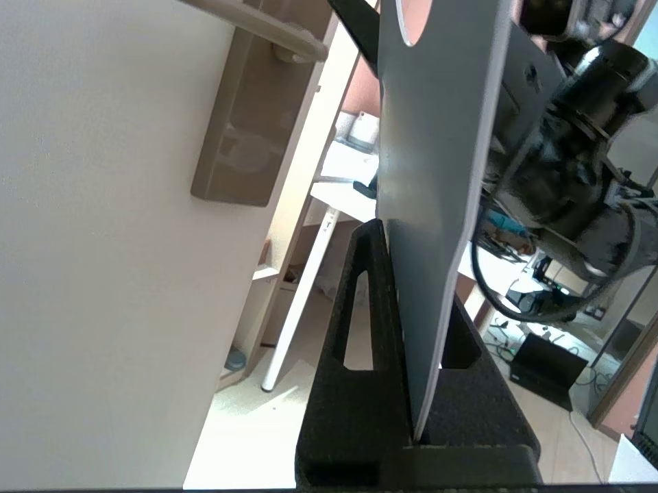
quick check: the spot at pixel (239,375) or the door handle @ (264,30) closer to cam? -> The door handle @ (264,30), it seems.
Distance of the spot at pixel (99,301) from the lens (mm)? -> Roughly 394 millimeters.
Given the spot at pixel (138,150) and the spot at pixel (260,364), return the one farther from the camera. -> I think the spot at pixel (260,364).
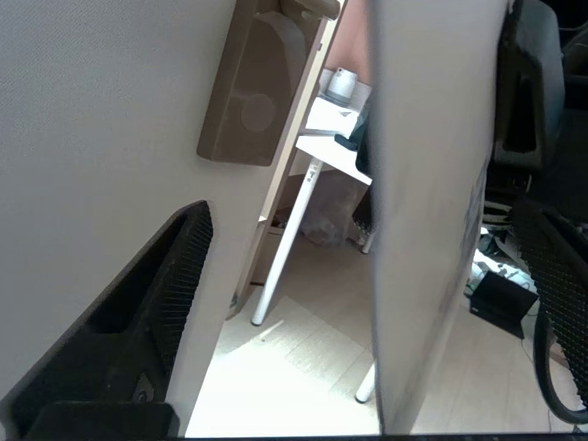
quick check: the spot at pixel (518,304) or the bronze backplate @ (254,85) closer to cam? -> The bronze backplate @ (254,85), it seems.
Distance of the spot at pixel (0,217) from the lens (mm)? -> Roughly 293 millimeters.
Given the spot at pixel (293,62) and the spot at pixel (223,398), return the one farther from the camera. -> I think the spot at pixel (223,398).
